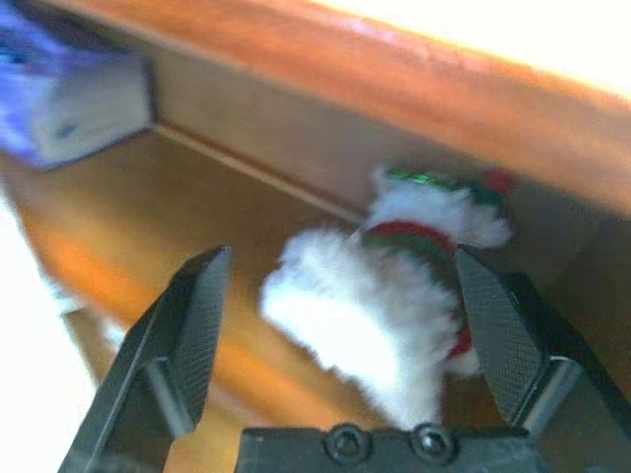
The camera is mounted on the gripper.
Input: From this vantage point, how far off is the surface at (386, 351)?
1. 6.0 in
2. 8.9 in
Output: 1
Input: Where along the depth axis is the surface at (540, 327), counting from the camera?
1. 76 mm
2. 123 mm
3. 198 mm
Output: 1
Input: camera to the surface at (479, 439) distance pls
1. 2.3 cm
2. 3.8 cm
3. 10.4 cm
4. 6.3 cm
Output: 4
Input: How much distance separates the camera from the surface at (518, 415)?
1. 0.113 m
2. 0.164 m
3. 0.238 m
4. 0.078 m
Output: 4
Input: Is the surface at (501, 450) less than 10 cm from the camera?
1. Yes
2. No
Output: 1
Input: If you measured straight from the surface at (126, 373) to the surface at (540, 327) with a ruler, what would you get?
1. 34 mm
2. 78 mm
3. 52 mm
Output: 2
